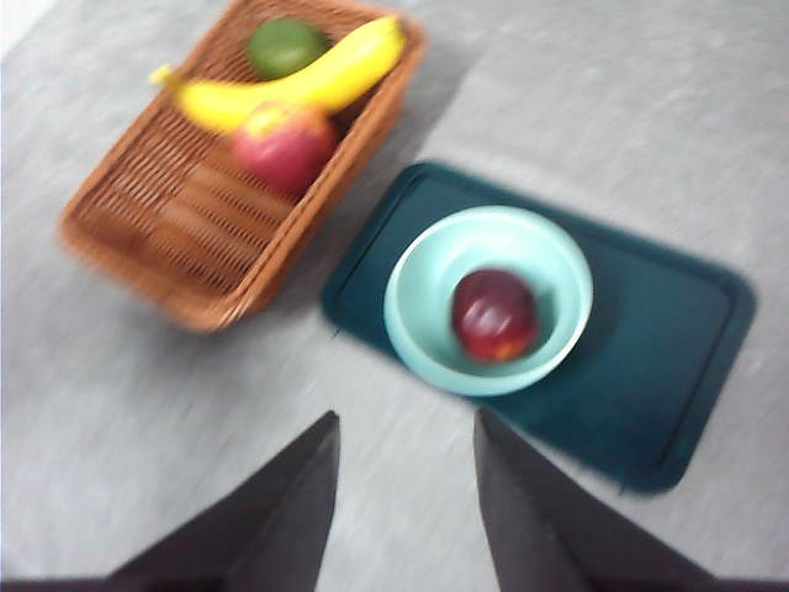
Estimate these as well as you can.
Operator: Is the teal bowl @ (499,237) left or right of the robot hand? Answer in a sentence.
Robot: For the teal bowl @ (499,237), it's right.
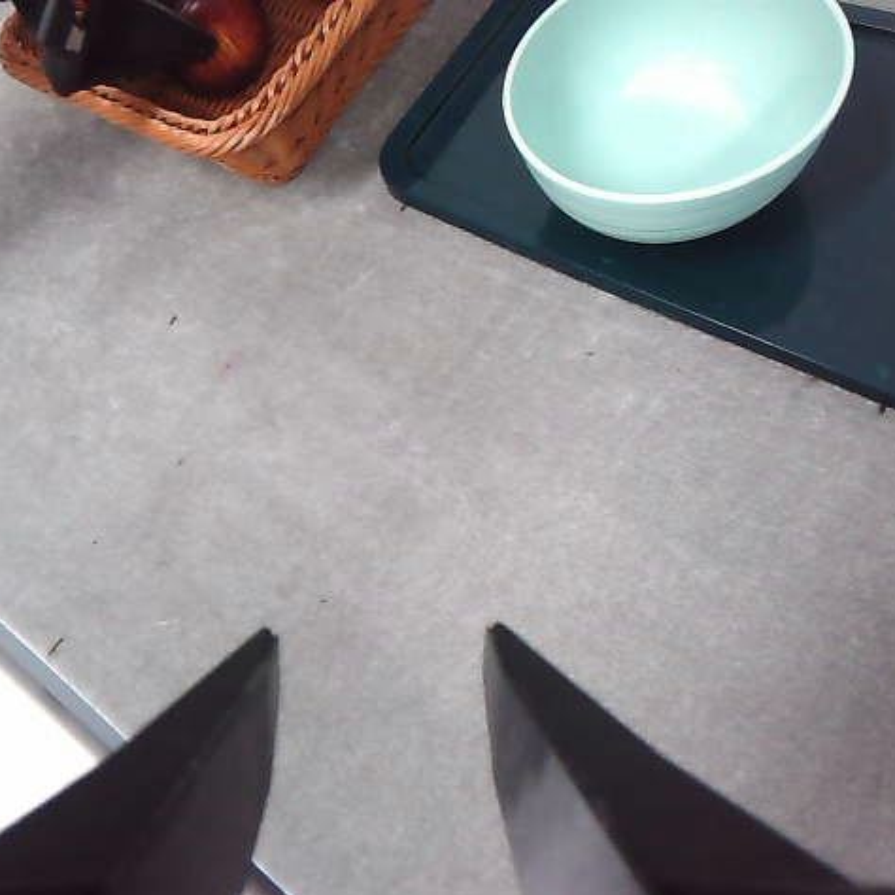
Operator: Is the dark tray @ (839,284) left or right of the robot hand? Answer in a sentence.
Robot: For the dark tray @ (839,284), it's right.
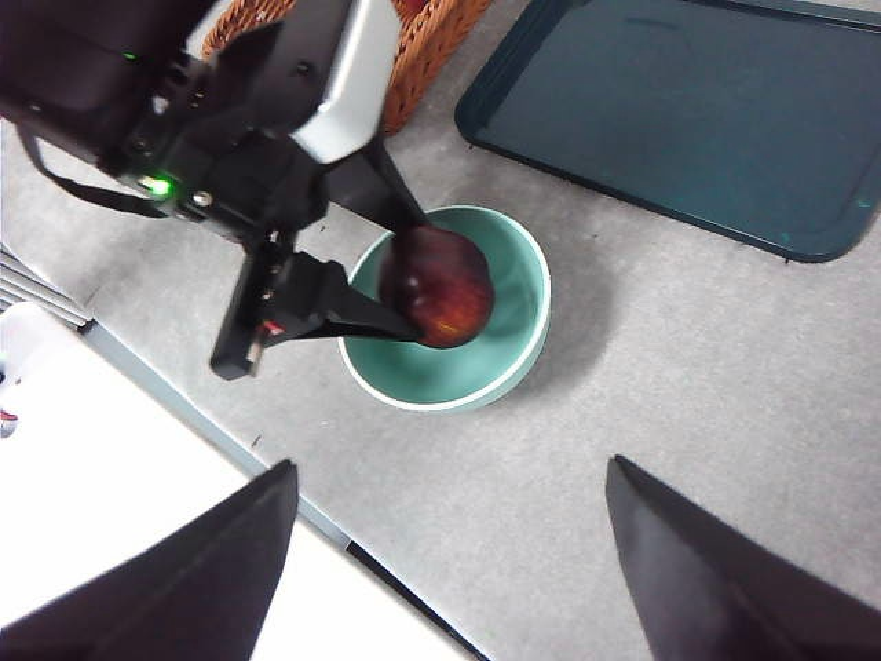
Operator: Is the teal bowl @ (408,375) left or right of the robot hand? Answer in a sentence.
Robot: For the teal bowl @ (408,375), it's left.
